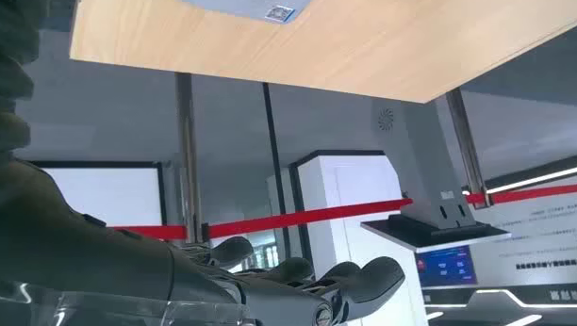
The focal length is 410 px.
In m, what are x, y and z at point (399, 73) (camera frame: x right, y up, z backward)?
(0.177, 0.143, -0.643)

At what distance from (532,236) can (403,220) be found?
6.29 m

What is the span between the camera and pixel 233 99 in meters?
2.40

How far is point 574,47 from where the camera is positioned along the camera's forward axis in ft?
8.18

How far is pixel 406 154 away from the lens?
5.015ft

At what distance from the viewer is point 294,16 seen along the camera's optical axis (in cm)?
41.2

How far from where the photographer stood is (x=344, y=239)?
352.5 centimetres

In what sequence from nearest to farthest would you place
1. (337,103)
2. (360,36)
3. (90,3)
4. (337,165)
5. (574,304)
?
(90,3)
(360,36)
(337,103)
(337,165)
(574,304)

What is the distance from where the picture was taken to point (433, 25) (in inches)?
20.73

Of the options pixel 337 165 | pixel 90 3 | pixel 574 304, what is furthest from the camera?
pixel 574 304

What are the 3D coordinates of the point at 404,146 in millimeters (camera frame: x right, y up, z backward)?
(445, 62, -1534)

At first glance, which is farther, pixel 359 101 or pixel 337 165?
pixel 337 165

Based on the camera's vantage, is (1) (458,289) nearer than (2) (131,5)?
No

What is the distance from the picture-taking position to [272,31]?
484 millimetres

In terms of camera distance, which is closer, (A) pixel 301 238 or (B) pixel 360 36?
(B) pixel 360 36

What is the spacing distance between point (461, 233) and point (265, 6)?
4.073 feet

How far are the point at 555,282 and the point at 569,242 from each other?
0.68m

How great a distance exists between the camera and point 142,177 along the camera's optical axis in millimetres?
2950

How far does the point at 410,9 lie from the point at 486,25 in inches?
5.38

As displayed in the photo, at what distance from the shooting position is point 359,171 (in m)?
3.79

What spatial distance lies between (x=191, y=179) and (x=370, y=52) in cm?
106.2

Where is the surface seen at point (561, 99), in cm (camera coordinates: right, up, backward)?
(235.2, 54.9, -340.3)

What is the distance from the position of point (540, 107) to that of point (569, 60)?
103.0 cm
